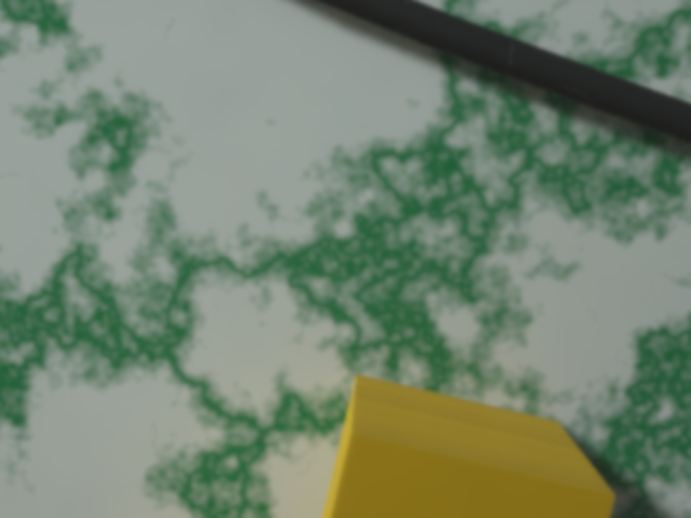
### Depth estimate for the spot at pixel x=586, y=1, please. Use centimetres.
Estimated at 14.9 cm.

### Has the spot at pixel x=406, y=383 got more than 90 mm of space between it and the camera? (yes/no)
yes

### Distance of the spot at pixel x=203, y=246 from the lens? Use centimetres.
Somewhere near 15.5 cm.

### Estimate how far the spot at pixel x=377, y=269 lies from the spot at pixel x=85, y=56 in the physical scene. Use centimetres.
approx 6.4 cm

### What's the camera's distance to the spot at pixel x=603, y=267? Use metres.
Looks like 0.153 m.

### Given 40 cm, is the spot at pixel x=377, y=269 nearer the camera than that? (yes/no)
yes

